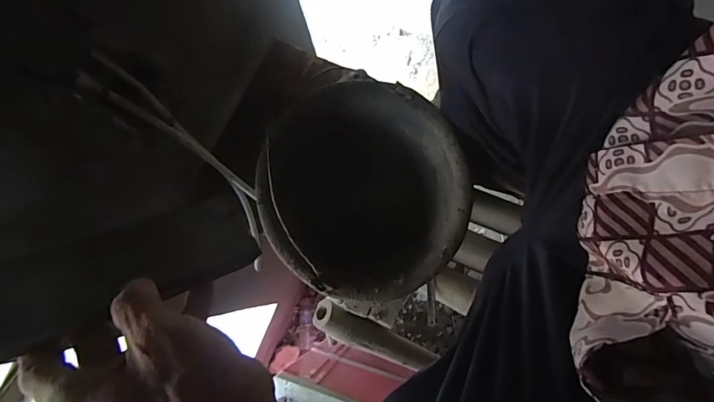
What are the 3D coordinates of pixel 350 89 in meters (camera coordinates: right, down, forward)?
(-0.007, -0.136, 0.486)

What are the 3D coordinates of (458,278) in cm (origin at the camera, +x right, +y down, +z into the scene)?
(15.4, 11.6, 60.9)

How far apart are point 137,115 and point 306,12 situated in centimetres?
176.5

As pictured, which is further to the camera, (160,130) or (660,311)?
(160,130)

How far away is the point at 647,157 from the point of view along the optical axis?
225 mm

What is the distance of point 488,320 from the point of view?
343 millimetres

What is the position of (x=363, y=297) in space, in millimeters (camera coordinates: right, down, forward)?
(8, 108, 458)

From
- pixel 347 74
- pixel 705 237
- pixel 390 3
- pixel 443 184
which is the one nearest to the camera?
pixel 705 237

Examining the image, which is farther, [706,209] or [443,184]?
[443,184]

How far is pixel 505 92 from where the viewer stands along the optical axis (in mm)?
247

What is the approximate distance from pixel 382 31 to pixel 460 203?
1.859 meters

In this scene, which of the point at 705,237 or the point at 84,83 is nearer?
the point at 705,237

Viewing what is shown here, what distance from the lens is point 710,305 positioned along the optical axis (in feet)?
0.586

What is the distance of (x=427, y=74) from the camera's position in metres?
2.079

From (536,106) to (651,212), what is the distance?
3.47 inches

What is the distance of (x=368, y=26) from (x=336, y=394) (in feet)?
5.846

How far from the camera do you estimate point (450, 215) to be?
1.559 ft

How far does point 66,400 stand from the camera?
0.629 ft

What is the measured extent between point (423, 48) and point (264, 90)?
1.625m

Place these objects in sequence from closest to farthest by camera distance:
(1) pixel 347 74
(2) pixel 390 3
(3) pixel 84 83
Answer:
(3) pixel 84 83
(1) pixel 347 74
(2) pixel 390 3

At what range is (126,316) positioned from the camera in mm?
209

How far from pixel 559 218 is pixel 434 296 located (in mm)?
316

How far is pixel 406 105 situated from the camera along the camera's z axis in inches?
19.05
